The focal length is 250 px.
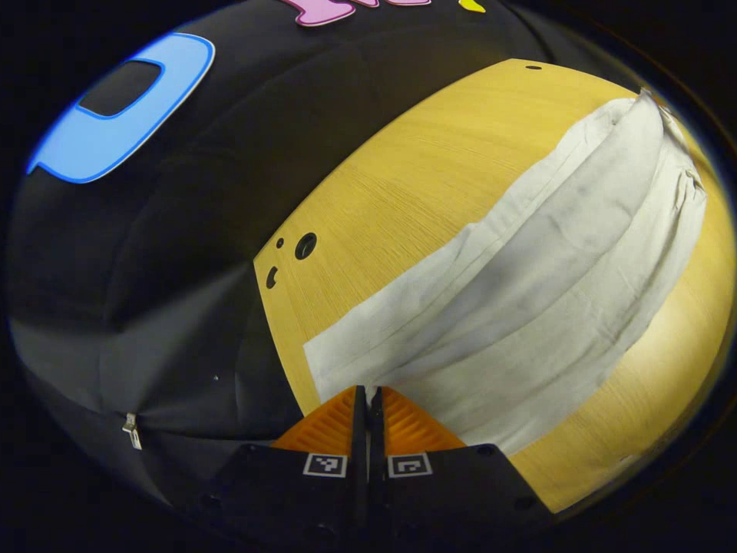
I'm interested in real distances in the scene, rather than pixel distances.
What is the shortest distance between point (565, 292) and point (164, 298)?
637 millimetres

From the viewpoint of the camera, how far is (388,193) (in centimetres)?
35.5

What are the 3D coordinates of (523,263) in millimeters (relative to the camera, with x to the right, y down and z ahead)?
(140, -15, 191)

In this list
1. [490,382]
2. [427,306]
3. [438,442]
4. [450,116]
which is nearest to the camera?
[438,442]

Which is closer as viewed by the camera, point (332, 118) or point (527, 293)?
point (527, 293)

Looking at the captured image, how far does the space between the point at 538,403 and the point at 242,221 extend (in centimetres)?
55.3

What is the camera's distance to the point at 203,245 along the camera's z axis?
407 mm

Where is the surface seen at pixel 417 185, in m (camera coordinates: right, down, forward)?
(0.070, -0.149, 0.327)

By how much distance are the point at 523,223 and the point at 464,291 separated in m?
0.099

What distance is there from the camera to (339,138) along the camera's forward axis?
427 millimetres

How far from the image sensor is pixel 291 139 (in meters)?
0.370

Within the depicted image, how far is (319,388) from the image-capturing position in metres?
0.269

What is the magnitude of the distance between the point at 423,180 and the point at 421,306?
213 mm

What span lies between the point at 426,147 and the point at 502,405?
0.420 meters

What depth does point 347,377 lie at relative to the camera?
0.253 m

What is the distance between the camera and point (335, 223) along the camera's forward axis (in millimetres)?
397

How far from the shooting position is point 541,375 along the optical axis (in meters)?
0.149

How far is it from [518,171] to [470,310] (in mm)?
208

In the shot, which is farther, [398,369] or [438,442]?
[398,369]

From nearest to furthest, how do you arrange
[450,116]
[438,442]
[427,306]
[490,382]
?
[438,442] < [490,382] < [427,306] < [450,116]

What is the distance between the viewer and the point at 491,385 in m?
0.170

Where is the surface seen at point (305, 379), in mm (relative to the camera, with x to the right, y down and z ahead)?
(-84, 155, 292)

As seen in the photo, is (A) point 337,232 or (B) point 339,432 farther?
(A) point 337,232
